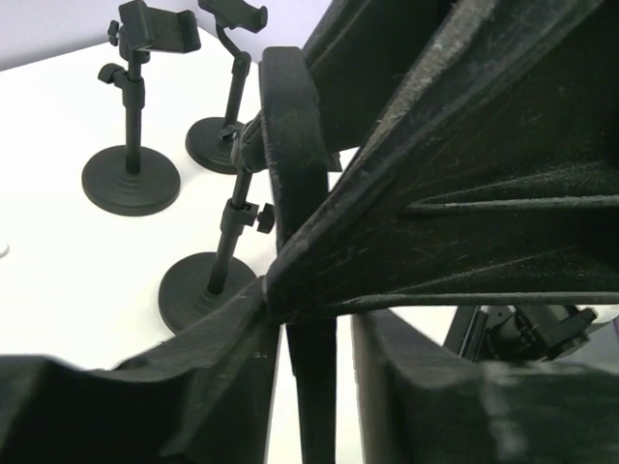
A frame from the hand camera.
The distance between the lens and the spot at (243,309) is 11 cm.
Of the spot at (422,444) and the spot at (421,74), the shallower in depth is the spot at (422,444).
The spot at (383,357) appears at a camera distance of 8 cm.
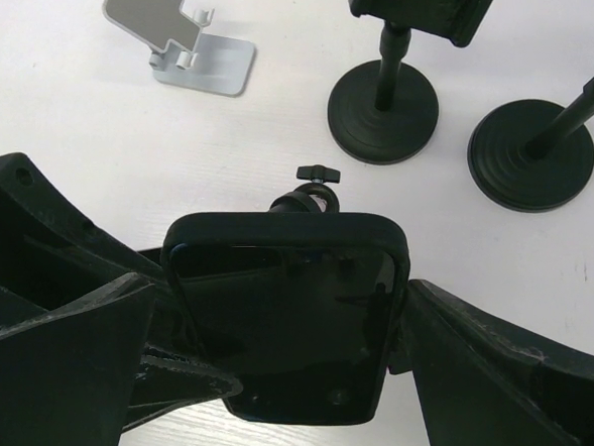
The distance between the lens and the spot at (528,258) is 42 cm.
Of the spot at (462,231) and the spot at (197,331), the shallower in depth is the spot at (197,331).
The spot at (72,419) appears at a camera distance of 9 cm.
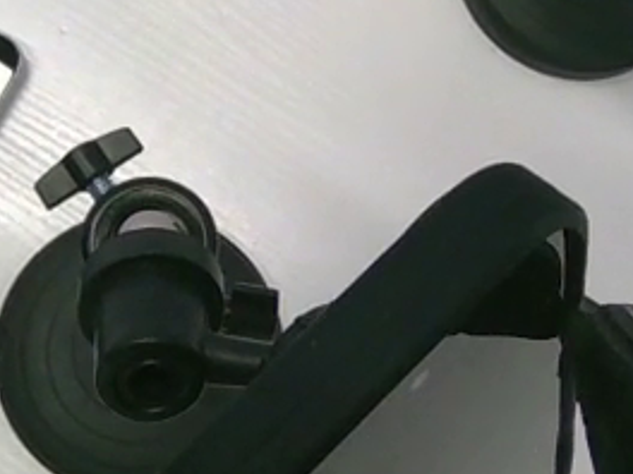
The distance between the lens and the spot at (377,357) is 12 cm.
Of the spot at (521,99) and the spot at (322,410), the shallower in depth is the spot at (322,410).
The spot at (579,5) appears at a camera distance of 45 cm.
